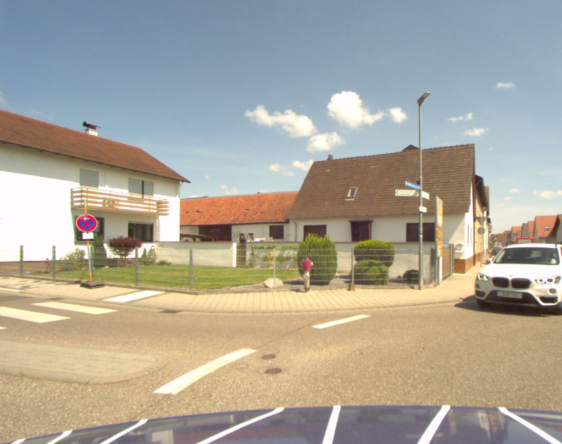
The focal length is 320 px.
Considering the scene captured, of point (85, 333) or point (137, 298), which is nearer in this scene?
point (85, 333)

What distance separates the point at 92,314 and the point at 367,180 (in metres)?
17.8

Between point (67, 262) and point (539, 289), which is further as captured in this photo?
point (67, 262)

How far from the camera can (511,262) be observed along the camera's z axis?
8.28 meters

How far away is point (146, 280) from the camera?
13752 mm

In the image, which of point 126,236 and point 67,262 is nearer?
point 67,262

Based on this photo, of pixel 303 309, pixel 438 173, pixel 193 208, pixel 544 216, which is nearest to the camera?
pixel 303 309

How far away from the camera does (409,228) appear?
714 inches

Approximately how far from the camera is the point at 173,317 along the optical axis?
324 inches

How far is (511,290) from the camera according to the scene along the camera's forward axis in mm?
6418

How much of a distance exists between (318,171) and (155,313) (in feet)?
61.7

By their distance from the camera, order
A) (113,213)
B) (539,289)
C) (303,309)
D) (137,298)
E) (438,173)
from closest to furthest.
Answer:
(539,289)
(303,309)
(137,298)
(438,173)
(113,213)

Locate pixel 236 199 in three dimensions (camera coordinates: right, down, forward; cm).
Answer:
(-383, -205, 3239)

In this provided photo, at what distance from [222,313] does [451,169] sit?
1700 centimetres

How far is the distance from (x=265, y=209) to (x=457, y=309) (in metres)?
22.6

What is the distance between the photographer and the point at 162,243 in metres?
23.6

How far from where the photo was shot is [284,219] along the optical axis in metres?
22.8

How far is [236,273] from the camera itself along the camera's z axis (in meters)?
15.7

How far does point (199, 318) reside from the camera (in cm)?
790

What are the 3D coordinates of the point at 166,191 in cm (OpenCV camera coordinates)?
(-771, -209, 2485)

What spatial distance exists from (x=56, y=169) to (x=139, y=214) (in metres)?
4.53

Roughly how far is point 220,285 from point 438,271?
317 inches

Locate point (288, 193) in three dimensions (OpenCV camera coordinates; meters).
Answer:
(0.94, -2.54, 29.41)
